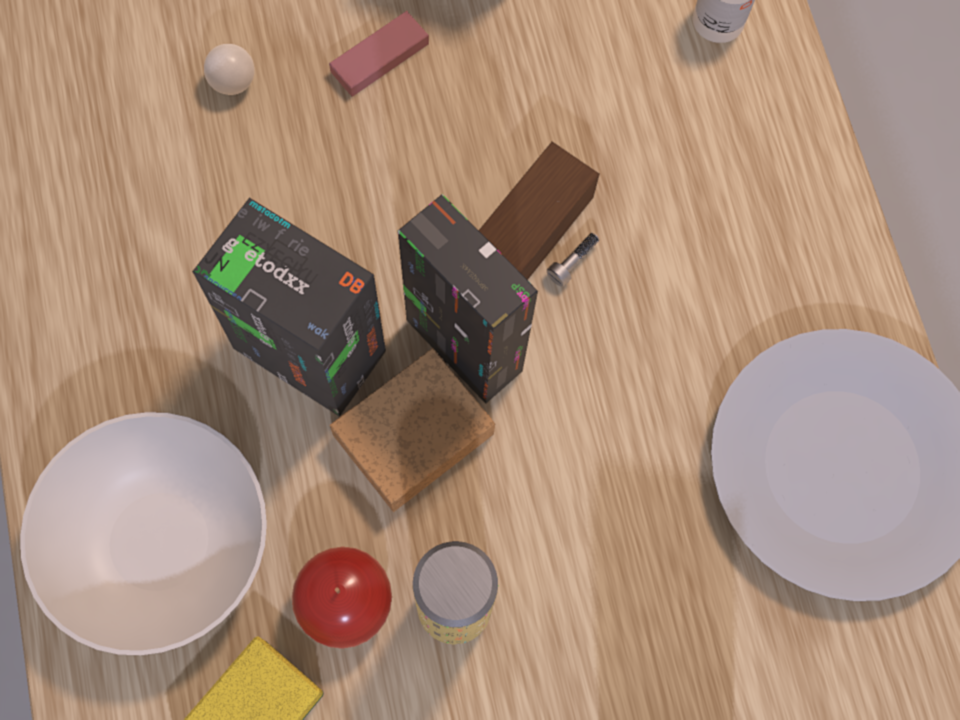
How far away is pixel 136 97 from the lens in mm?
1017

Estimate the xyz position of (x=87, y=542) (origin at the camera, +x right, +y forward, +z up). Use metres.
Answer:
(-0.281, 0.900, -0.131)

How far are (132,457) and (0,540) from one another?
0.893 metres

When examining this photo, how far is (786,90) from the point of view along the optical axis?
1.033m

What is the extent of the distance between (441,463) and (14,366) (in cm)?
33.4

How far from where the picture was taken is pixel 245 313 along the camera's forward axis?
81.7 centimetres

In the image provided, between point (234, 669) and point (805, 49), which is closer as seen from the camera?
point (234, 669)

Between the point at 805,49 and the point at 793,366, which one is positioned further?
the point at 805,49

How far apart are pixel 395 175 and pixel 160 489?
1.001 ft

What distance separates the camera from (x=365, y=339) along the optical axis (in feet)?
2.882

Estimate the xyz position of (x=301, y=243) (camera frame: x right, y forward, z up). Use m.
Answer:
(-0.115, 0.808, 0.075)

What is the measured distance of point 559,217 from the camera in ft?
3.101

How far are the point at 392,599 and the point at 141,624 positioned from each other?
0.576ft

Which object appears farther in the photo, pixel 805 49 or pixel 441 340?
pixel 805 49

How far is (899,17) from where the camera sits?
1.967 m

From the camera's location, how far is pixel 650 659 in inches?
35.18

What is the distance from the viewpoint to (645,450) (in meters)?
0.939

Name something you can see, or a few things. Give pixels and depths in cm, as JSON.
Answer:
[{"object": "box", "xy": [465, 298], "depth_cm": 78.5}]
